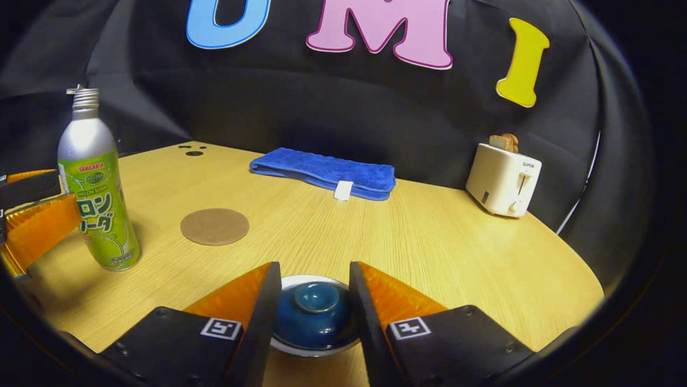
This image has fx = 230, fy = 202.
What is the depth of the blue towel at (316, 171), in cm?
60.9
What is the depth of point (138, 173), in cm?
44.0
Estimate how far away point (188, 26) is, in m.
0.501
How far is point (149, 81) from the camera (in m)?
0.643
